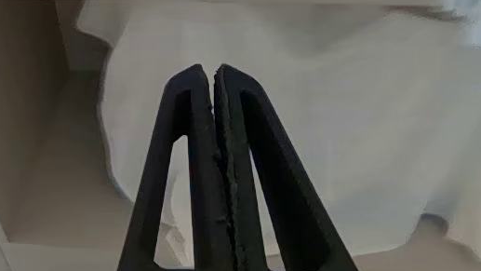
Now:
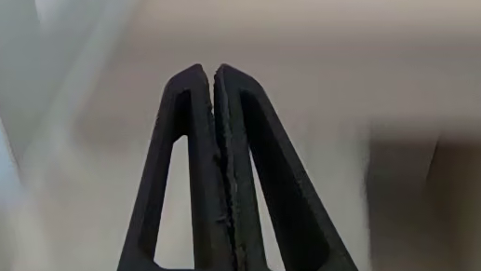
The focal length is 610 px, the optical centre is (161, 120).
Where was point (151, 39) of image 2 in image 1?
out of view
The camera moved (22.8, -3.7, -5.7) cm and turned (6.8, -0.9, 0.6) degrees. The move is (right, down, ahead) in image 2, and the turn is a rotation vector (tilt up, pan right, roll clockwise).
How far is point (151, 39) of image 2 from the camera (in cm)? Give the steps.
In image 1: out of view, so can't triangulate
Depth ≈ 45.4 cm
